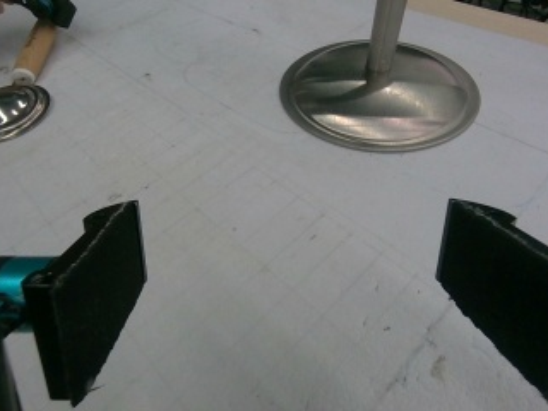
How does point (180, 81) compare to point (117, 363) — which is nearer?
point (117, 363)

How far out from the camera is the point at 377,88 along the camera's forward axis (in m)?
0.277

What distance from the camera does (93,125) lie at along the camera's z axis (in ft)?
0.919

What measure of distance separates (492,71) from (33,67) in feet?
1.272

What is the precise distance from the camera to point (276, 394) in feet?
0.501

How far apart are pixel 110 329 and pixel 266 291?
111 millimetres

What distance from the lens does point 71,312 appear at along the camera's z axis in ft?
0.211

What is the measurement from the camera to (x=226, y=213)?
8.55 inches

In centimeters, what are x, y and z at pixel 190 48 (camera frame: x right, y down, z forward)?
(-8.0, -15.0, 35.1)

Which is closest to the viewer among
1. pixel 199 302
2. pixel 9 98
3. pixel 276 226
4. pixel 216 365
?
pixel 216 365

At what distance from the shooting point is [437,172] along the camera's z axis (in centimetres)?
22.9

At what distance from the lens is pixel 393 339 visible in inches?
6.51

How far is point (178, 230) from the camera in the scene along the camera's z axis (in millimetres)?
211

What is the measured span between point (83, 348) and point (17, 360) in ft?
0.446

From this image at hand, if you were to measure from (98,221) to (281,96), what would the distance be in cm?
22.8

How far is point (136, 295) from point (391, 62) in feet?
0.863

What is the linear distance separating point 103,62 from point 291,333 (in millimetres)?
313

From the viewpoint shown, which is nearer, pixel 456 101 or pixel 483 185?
pixel 483 185

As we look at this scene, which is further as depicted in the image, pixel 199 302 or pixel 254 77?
pixel 254 77

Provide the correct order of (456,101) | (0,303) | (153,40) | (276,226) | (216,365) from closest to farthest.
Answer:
(0,303) → (216,365) → (276,226) → (456,101) → (153,40)

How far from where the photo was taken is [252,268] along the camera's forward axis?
0.631 ft

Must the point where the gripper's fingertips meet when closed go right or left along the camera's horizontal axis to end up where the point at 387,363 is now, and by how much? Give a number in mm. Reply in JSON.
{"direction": "right", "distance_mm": 46}

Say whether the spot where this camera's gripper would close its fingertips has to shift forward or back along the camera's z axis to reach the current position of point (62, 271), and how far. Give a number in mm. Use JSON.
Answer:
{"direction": "back", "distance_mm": 48}

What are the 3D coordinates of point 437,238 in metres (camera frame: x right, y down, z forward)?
(0.084, 0.017, 0.198)

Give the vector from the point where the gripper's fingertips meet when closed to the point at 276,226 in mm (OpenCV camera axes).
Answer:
(-1, 4, 96)

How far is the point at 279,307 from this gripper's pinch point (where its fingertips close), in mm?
76

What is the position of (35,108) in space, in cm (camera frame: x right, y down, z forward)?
(-19.7, -8.0, 29.2)
